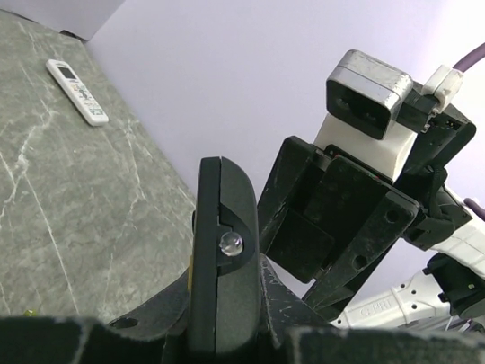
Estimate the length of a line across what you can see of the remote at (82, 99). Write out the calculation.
True size: about 13.7 cm
Edge pixels: (52, 59), (101, 124)
Size in the image = sqrt((101 - 52)^2 + (124 - 59)^2) = 81 px
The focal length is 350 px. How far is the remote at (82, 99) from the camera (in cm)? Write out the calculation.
Depth = focal length * true size / size in the image = 350 * 13.7 / 81 = 59.2 cm
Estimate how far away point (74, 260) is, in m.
0.441
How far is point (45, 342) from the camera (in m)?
0.033
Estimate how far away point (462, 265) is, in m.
0.499
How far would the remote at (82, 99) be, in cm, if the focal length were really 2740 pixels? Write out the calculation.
Depth = focal length * true size / size in the image = 2740 * 13.7 / 81 = 463.4 cm
